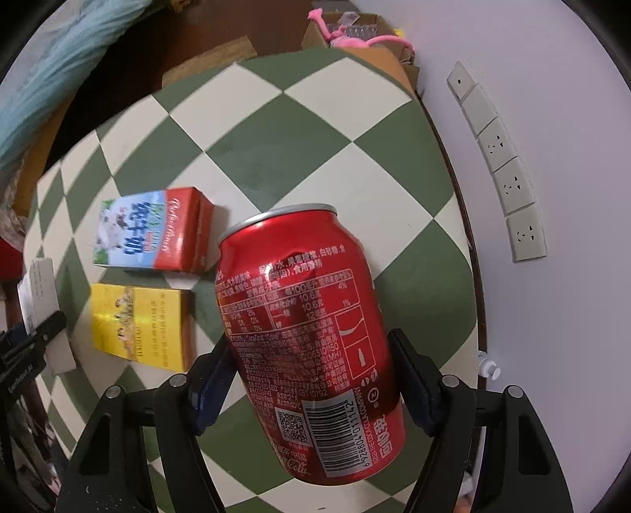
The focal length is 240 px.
the point at column 134, row 114 z-depth - 16.4 centimeters.
the point at column 198, row 229 z-depth - 12.6 centimeters.
the point at column 480, row 119 z-depth - 33.0 centimeters.
the point at column 340, row 274 z-depth - 8.1 centimeters.
the point at column 336, row 420 z-depth - 7.2 centimeters.
the point at column 485, row 171 z-depth - 37.9 centimeters.
the point at column 501, row 258 depth estimate - 38.8 centimeters.
true distance the point at column 480, row 119 to the point at column 340, row 274 - 50.4 centimeters.
